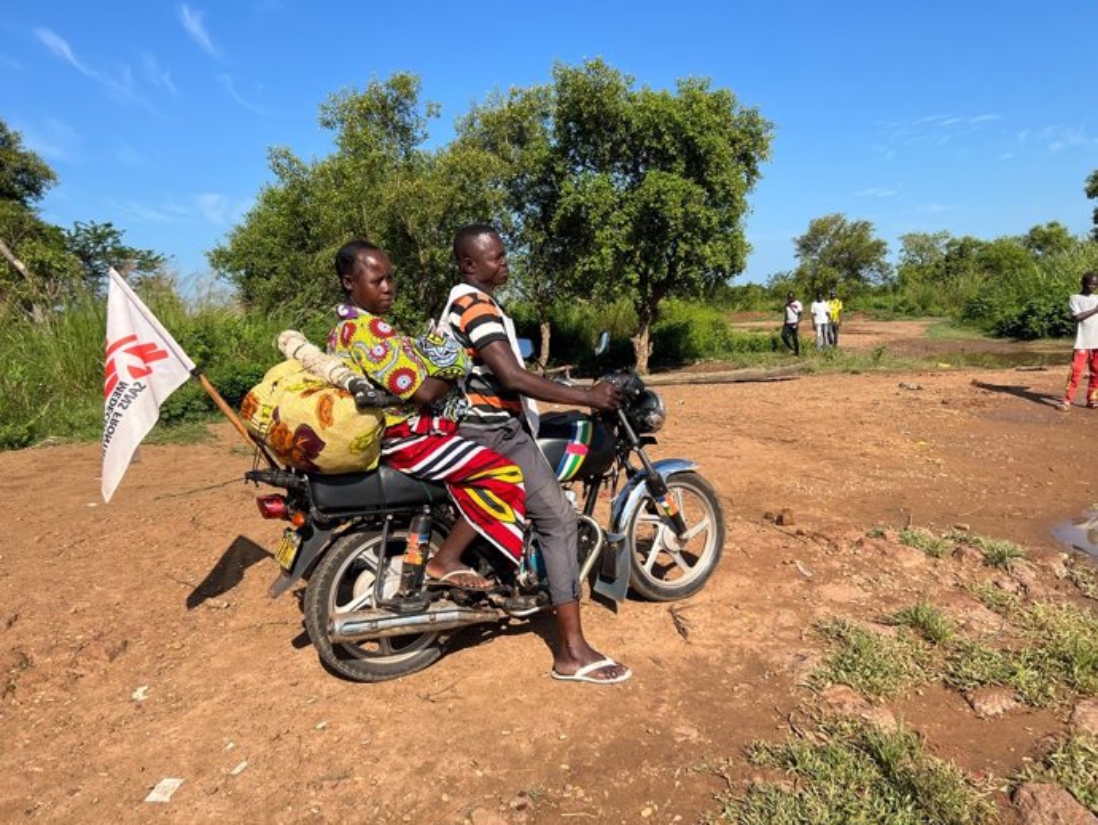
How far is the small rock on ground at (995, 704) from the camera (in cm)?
271.1
